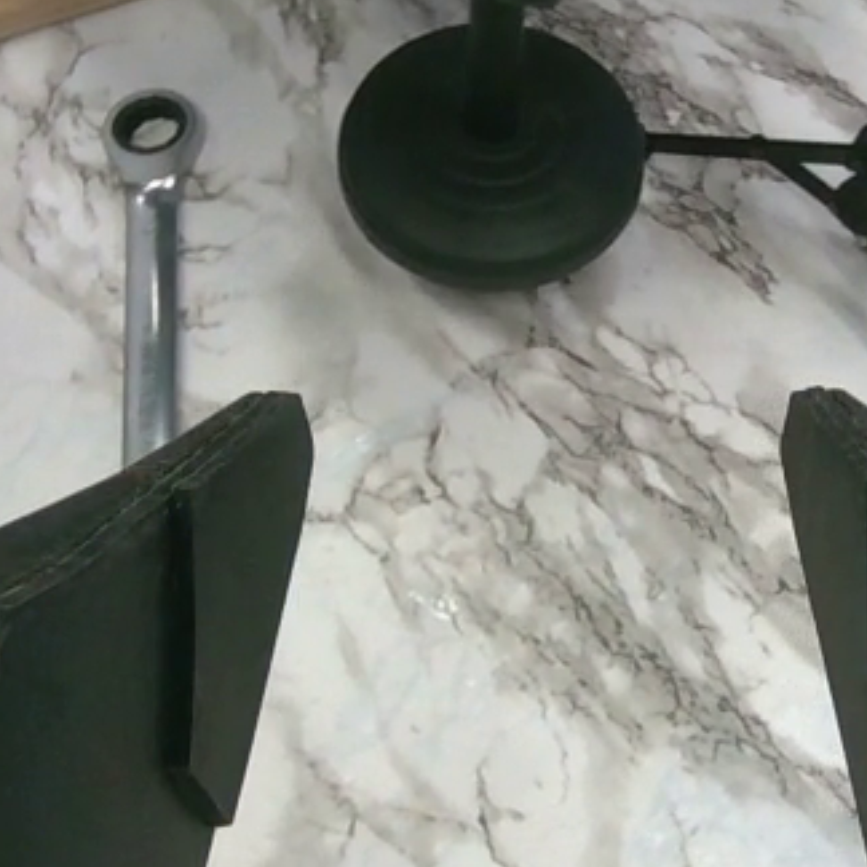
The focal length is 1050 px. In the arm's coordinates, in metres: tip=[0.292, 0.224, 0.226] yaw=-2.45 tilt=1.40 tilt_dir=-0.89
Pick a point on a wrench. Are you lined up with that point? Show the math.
Wrench: pixel (156, 132)
Going straight down, the gripper lands at: (510, 677)
Offset right in the picture ≈ -0.148 m
Offset up in the picture ≈ 0.204 m
Picture right, in the arm's axes = (cos(yaw), sin(yaw)) = (cos(-2.45), sin(-2.45)) = (-0.770, -0.638)
Picture up, in the arm's axes = (-sin(yaw), cos(yaw)) = (0.638, -0.770)
Move = offset right · picture right + offset up · picture up = -0.148 · (-0.770, -0.638) + 0.204 · (0.638, -0.770) = (0.244, -0.063) m
New position = tip + move = (0.292, 0.224) + (0.244, -0.063) = (0.536, 0.161) m
Length of the move = √(0.244² + (-0.063)²) = 0.252 m
Lined up (within 0.02 m)? 0.252 ≥ 0.02, so no
